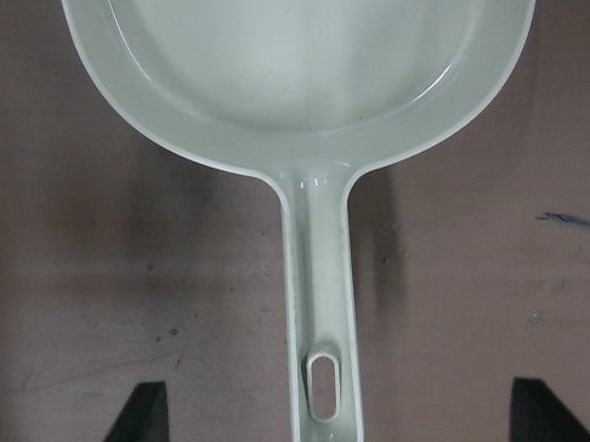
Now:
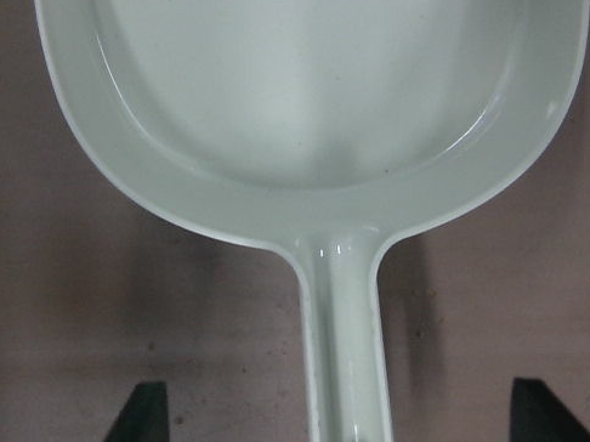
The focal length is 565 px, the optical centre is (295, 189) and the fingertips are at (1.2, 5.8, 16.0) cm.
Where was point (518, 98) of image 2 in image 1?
[477, 57]
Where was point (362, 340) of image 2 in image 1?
[333, 255]
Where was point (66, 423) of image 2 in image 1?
[73, 332]
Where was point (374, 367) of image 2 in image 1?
[343, 277]
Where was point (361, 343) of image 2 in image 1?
[332, 257]
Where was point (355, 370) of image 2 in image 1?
[326, 280]
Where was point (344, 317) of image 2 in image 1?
[318, 237]
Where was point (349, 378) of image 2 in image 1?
[321, 286]
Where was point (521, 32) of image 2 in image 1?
out of view
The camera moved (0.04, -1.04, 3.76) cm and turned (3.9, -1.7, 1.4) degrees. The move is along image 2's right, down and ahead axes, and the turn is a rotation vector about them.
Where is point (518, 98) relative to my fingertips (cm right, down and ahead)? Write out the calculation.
In image 1: (477, 57)
Lens distortion: small
With the camera's turn undone = (477, 57) rotated by (-3.9, 1.7, -1.4) degrees = (490, 91)
Disparity in x = 490 - 518 = -28 px
Pixels from centre = 490 - 295 = 195 px
Depth = (focal length * move right - pixels from centre * move ahead) / disparity = (565 * 0.04 - 195 * 3.76) / (-28) = (22.6 - 733.2) / (-28) = -710.6 / (-28) = 25.4 cm
Right of the camera = (x - centre x) * depth / focal length = (518 - 295) * 25.4 / 565 = 10.0 cm
Down from the camera = (y - centre y) * depth / focal length = (98 - 189) * 25.4 / 565 = -4.1 cm
From the fingertips = (right, down, depth) - fingertips = (10.0, -4.1, 25.4) - (1.2, 5.8, 16.0) = (8.8, -9.9, 9.4) cm
Is that point where the fingertips would close? no
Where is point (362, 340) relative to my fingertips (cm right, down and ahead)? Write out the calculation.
In image 1: (333, 255)
Lens distortion: small
With the camera's turn undone = (333, 255) rotated by (-3.9, 1.7, -1.4) degrees = (352, 293)
Disparity in y = 293 - 340 = -47 px
Pixels from centre = 293 - 189 = 104 px
Depth = (focal length * move down - pixels from centre * move ahead) / disparity = (565 * (-1.04) - 104 * 3.76) / (-47) = (-587.6 - 391.04) / (-47) = -978.64 / (-47) = 20.8 cm
Right of the camera = (x - centre x) * depth / focal length = (362 - 295) * 20.8 / 565 = 2.5 cm
Down from the camera = (y - centre y) * depth / focal length = (340 - 189) * 20.8 / 565 = 5.6 cm
From the fingertips = (right, down, depth) - fingertips = (2.5, 5.6, 20.8) - (1.2, 5.8, 16.0) = (1.3, -0.2, 4.8) cm
Is that point where the fingertips would close? no
